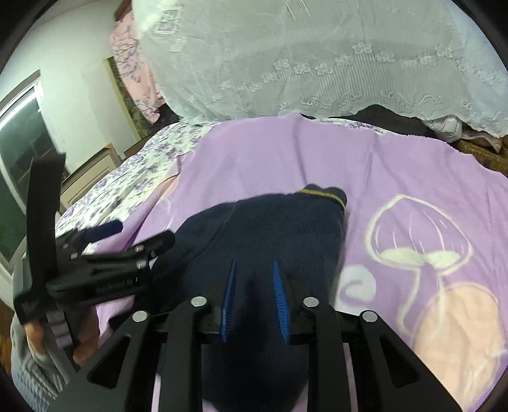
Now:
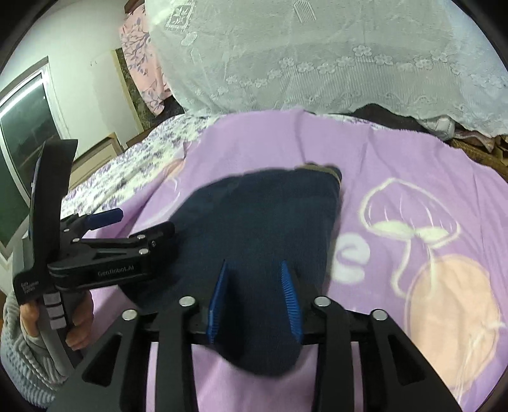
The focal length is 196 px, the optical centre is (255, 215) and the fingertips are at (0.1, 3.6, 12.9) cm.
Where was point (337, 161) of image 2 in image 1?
[341, 176]
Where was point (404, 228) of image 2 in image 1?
[413, 255]
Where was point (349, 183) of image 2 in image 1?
[354, 202]
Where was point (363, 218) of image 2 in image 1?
[369, 246]
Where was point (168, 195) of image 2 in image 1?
[161, 218]
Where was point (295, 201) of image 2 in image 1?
[296, 229]
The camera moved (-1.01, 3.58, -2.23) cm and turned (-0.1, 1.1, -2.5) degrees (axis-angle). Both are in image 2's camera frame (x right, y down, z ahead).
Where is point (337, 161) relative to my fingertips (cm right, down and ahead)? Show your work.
Match in image 1: (341, 176)
Lens distortion: too large to triangulate
Depth by eye ≈ 29.6 cm
Right of the camera ≈ 13.8 cm
Down from the camera ≈ -8.9 cm
From the fingertips = (right, down, depth) − fingertips = (13.8, -8.9, 29.6) − (0.1, 3.6, 12.9) = (13.7, -12.5, 16.7) cm
If I closed now, would that point be between the fingertips? no
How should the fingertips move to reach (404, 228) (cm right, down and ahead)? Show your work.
Match in image 1: (413, 255)
Lens distortion: too large to triangulate
Depth by eye ≈ 18.8 cm
Right of the camera ≈ 18.2 cm
Down from the camera ≈ 1.6 cm
From the fingertips = (right, down, depth) − fingertips = (18.2, 1.6, 18.8) − (0.1, 3.6, 12.9) = (18.1, -2.0, 5.9) cm
If I closed now, would that point be between the fingertips? no
